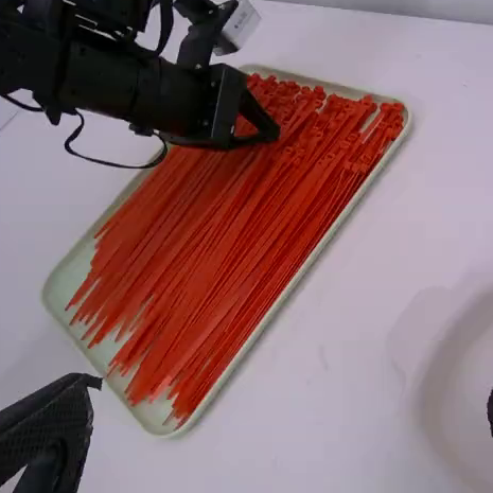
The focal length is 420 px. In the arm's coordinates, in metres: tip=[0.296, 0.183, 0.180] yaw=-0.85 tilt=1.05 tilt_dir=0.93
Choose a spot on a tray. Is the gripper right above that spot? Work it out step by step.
Tray: pixel (57, 292)
Spot straight below the gripper: (411, 465)
Gap right in the image ≈ -0.353 m
Gap up in the image ≈ 0.178 m
Image right, in the arm's axes = (cos(yaw), sin(yaw)) = (cos(-0.85), sin(-0.85)) = (0.660, -0.751)
Image up, in the arm's axes = (-sin(yaw), cos(yaw)) = (0.751, 0.660)
Move = gap right × image right + gap up × image up = -0.353 × (0.660, -0.751) + 0.178 × (0.751, 0.660) = (-0.099, 0.383) m
New position = tip + move = (0.296, 0.183) + (-0.099, 0.383) = (0.197, 0.566) m
Distance to move = √((-0.099)² + 0.383²) = 0.396 m
Lined up (within 0.02 m)? 0.396 ≥ 0.02, so no
